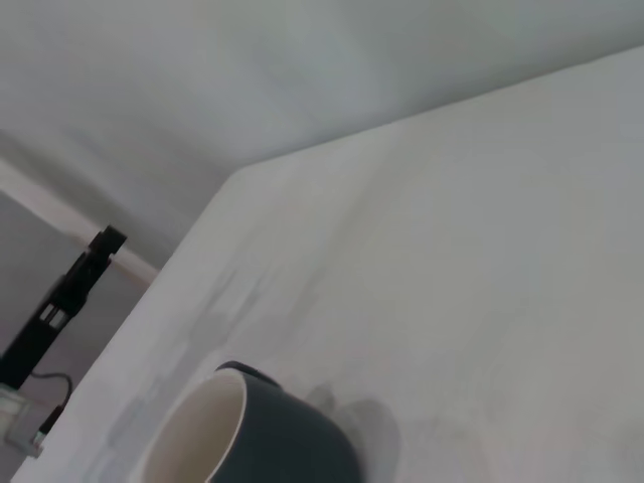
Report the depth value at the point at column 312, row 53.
23.3 inches.
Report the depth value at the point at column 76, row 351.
60.8 inches.
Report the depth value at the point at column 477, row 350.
13.0 inches.
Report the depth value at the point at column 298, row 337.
18.6 inches.
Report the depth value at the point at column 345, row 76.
23.5 inches.
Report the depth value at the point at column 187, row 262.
30.7 inches.
